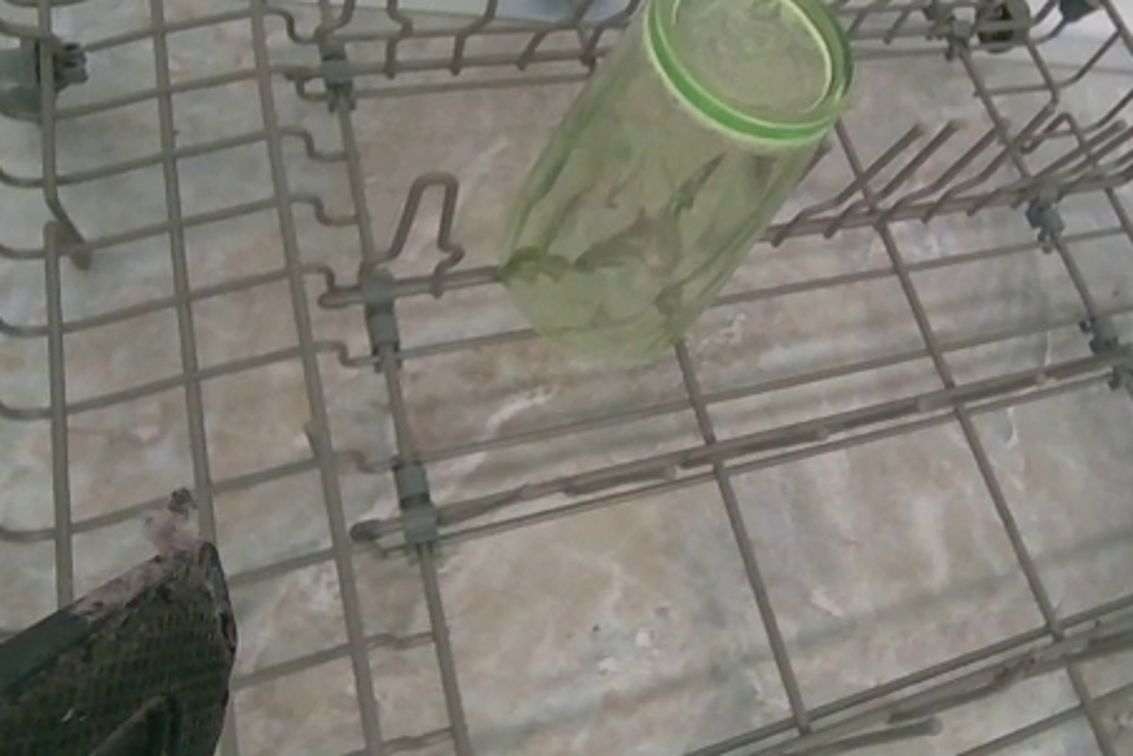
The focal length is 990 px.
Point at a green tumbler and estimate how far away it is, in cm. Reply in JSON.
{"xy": [659, 179], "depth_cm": 28.3}
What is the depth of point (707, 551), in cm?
38.1
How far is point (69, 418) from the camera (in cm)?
34.3
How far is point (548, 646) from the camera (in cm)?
34.9
